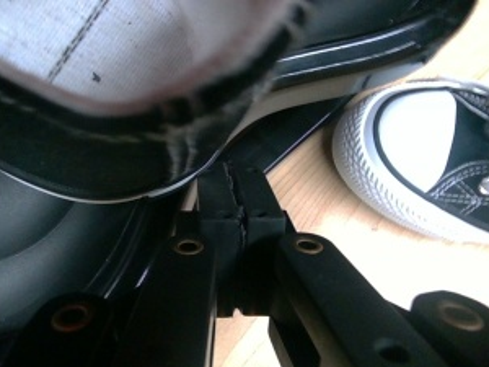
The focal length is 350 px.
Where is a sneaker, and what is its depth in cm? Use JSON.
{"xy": [439, 141], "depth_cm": 18.7}
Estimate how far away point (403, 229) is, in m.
0.221
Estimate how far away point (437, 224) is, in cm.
19.3
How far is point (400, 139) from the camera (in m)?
0.191
